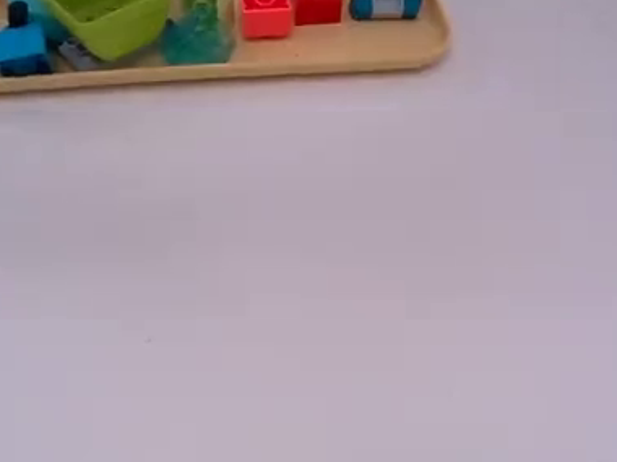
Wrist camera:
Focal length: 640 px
Pixel [77, 323] lies at roughly 0.298 m from the camera.
The distance between the lens and the wooden tray at [244, 68] is 0.408 m.
Relative to pixel [366, 423], pixel [70, 5] is further back by 0.132 m.
